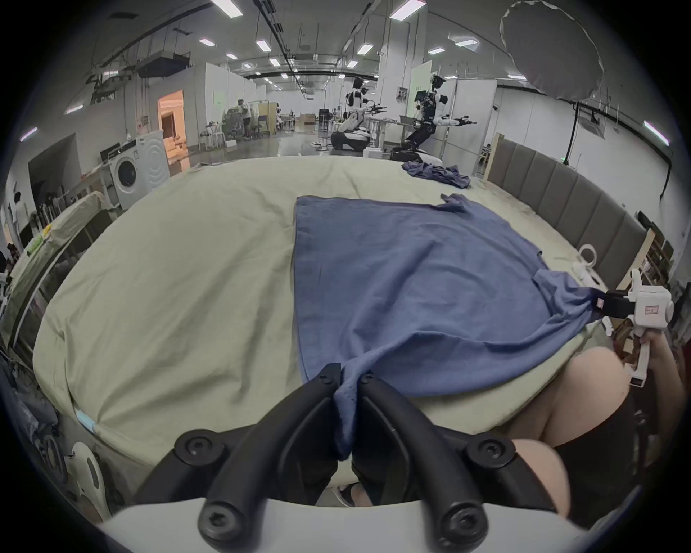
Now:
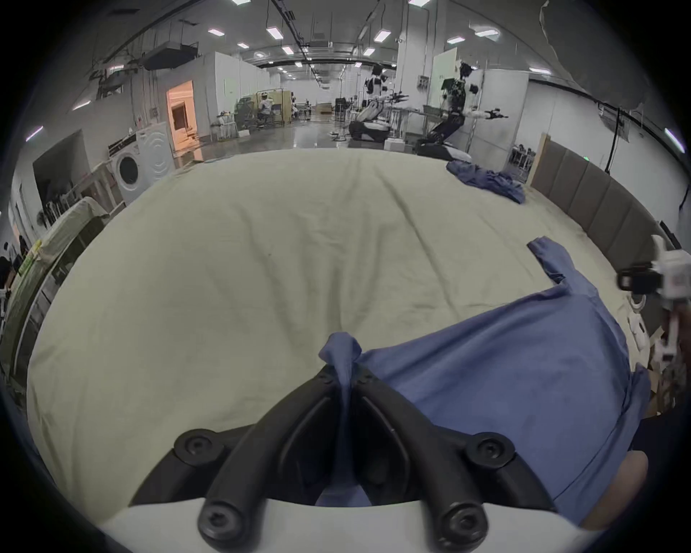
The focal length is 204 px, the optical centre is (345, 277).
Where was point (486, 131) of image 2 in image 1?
[458, 137]
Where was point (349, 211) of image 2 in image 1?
[321, 190]
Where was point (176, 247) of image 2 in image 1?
[213, 208]
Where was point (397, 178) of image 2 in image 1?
[357, 174]
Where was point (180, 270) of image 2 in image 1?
[220, 216]
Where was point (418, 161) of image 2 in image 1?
[378, 163]
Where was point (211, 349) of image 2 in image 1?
[247, 238]
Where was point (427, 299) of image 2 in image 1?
[358, 221]
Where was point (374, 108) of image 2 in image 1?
[355, 119]
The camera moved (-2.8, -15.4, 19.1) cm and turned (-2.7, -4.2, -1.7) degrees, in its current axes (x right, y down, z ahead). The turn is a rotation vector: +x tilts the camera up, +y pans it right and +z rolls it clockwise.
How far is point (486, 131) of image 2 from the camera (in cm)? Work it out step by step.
Same point in image 1: (458, 137)
Lens distortion: too large to triangulate
Depth ≈ 203.4 cm
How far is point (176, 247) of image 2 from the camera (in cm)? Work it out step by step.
Same point in image 1: (213, 208)
Lens distortion: too large to triangulate
Depth ≈ 24.6 cm
